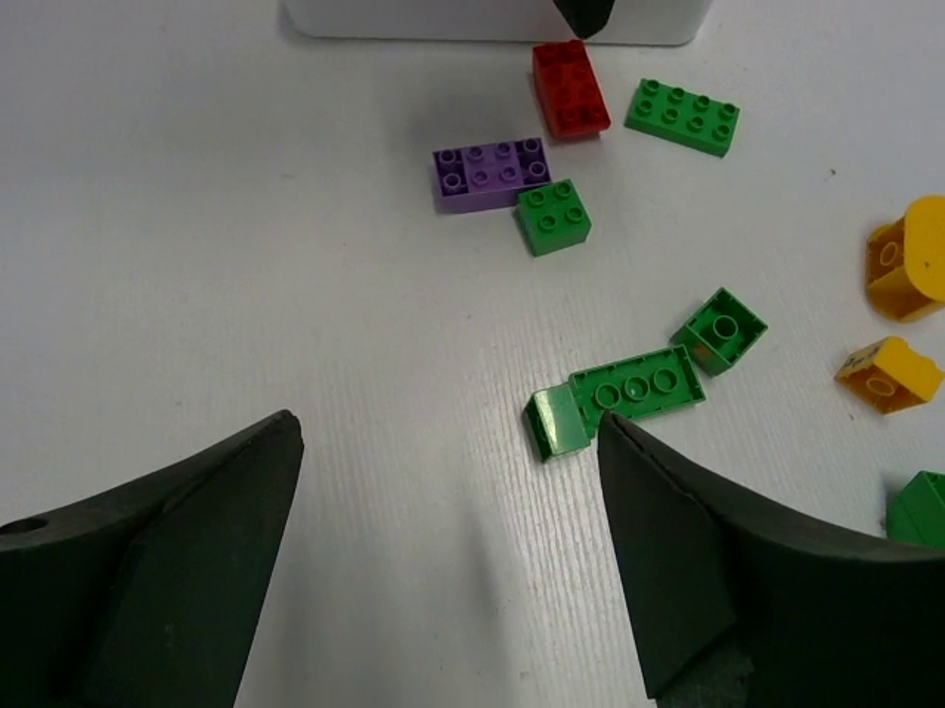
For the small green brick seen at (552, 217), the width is 35 mm.
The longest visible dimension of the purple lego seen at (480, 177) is 63 mm.
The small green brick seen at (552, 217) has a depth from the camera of 312 mm.
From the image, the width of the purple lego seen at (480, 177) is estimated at 35 mm.
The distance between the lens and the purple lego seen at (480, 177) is 322 mm.
